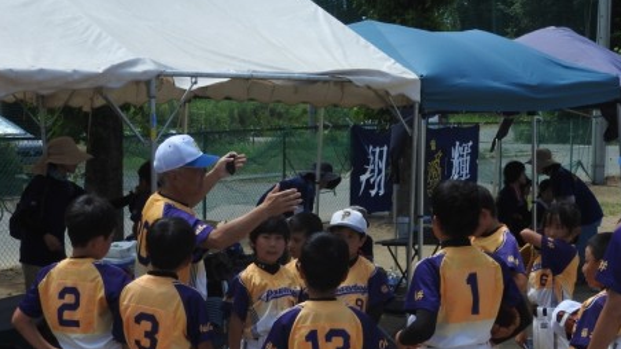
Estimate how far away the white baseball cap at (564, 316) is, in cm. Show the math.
Opposite edges: (576, 300), (560, 336)
Actual span ~ 16.3 cm
Span in the image = sqrt((576 - 560)**2 + (336 - 300)**2) = 39 px
Focal length ~ 1430 px
Distance from the camera = focal length * actual span / span in the image = 1430 * 16.3 / 39 = 597.7 cm
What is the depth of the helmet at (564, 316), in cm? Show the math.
Opposite edges: (572, 299), (557, 333)
Actual span ~ 15.5 cm
Span in the image = sqrt((572 - 557)**2 + (333 - 299)**2) = 37 px
Distance from the camera = focal length * actual span / span in the image = 1430 * 15.5 / 37 = 599.1 cm
